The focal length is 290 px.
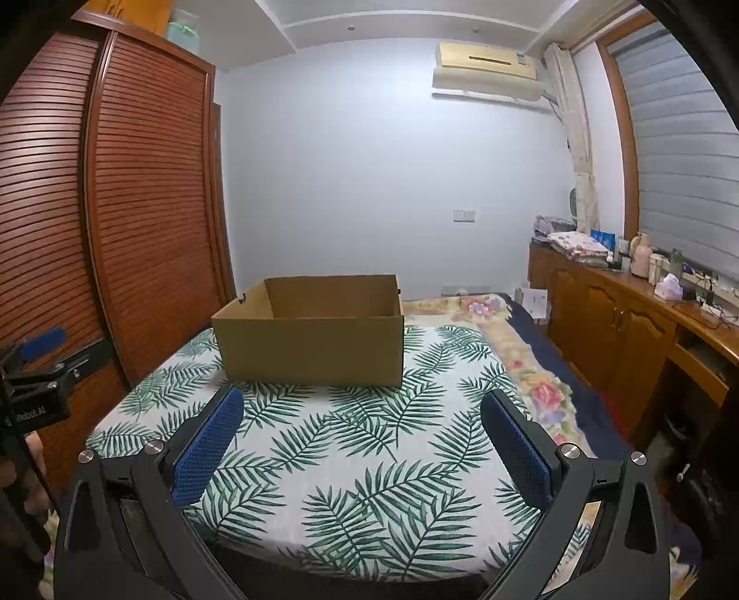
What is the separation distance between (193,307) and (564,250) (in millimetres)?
2119

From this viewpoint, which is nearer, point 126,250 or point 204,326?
point 126,250

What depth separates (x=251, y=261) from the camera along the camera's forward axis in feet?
7.756

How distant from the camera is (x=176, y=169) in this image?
92.1 cm

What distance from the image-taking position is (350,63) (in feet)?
5.491

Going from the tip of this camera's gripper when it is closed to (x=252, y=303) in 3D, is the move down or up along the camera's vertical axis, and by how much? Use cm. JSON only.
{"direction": "up", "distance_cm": 4.1}

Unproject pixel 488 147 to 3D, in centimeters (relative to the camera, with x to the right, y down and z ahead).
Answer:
(99.8, -125.0, 183.0)

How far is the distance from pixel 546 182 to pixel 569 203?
0.964ft

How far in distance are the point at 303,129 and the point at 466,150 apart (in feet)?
4.239

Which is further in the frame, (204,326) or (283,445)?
(204,326)

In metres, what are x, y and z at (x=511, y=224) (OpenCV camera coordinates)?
(1.222, -0.668, 2.025)

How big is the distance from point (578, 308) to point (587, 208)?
77.3 centimetres

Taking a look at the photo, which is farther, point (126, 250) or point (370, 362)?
point (126, 250)

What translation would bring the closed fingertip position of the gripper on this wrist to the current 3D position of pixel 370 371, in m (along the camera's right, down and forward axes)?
(0.011, 0.064, 0.300)

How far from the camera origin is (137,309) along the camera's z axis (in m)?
0.774

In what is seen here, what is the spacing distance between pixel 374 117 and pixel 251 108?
107.6cm

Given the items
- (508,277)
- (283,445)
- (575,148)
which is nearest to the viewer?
(283,445)

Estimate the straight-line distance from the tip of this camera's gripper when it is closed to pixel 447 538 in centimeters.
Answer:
20.9

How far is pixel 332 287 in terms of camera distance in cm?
62.9

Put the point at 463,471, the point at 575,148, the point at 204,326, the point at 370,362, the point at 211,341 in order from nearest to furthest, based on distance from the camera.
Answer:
the point at 463,471 < the point at 370,362 < the point at 211,341 < the point at 204,326 < the point at 575,148

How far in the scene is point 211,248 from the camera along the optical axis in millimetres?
1255

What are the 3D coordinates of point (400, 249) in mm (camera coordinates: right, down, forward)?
(305, -453, 2207)

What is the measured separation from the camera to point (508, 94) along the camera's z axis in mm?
1562

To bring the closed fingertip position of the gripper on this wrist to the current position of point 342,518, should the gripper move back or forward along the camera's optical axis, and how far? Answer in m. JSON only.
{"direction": "forward", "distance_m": 0.096}

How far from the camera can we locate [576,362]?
1378mm

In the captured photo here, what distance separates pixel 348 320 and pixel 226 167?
7.829 feet

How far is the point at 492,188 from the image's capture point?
6.383 ft
